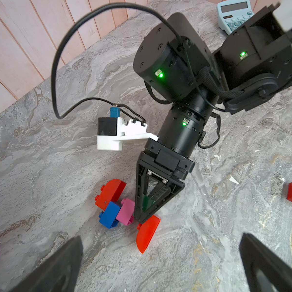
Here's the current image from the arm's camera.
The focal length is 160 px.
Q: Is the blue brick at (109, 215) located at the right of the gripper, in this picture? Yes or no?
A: No.
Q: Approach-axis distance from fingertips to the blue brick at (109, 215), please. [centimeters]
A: I'd say 11.2 centimeters.
